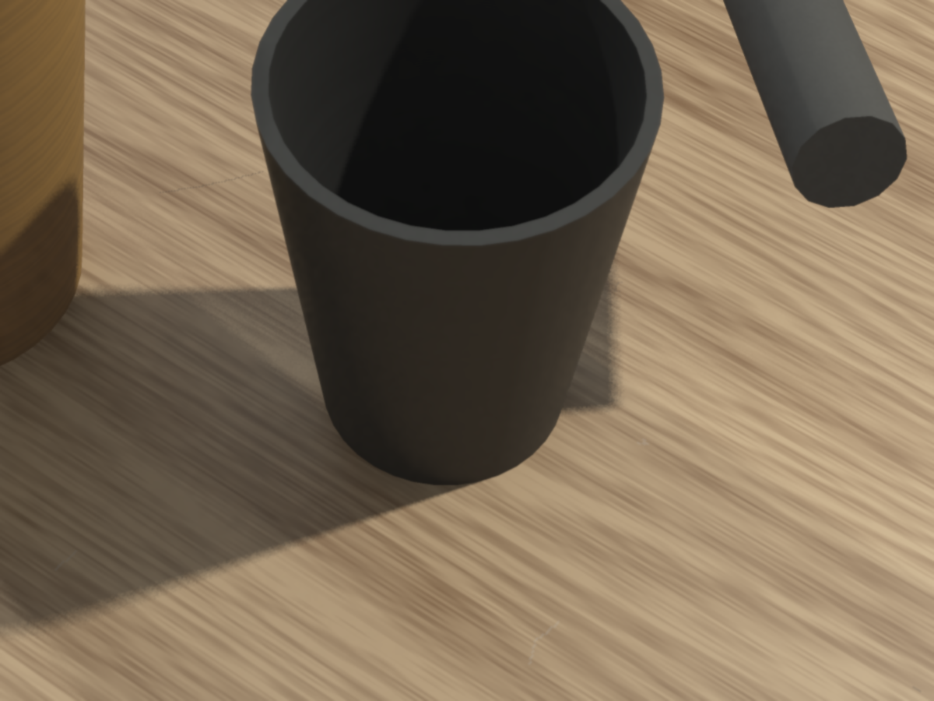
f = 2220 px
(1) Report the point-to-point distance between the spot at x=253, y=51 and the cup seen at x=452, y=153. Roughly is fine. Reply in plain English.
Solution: Somewhere around 0.09 m.
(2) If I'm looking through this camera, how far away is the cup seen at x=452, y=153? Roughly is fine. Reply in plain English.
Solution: Looks like 0.44 m.
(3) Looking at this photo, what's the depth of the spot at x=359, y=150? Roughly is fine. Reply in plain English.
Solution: It's about 0.43 m away.
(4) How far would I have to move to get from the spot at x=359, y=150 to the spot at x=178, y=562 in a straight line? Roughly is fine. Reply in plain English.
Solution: Roughly 0.09 m.
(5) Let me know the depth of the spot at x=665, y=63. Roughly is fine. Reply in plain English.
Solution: 0.51 m, roughly.
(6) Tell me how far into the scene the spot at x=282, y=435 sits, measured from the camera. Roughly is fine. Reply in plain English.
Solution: About 0.45 m from the camera.
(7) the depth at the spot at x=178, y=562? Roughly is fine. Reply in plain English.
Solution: Depth: 0.43 m.
